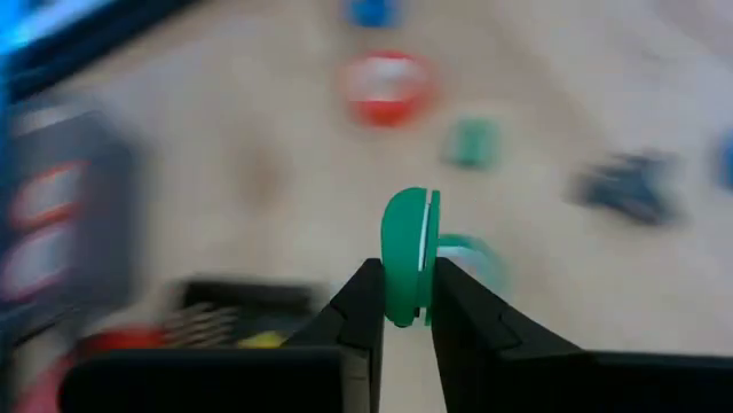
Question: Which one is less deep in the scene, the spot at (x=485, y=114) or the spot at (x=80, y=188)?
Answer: The spot at (x=485, y=114).

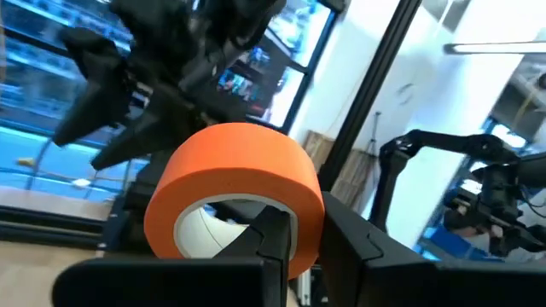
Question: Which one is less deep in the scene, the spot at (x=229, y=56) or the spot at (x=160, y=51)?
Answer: The spot at (x=160, y=51).

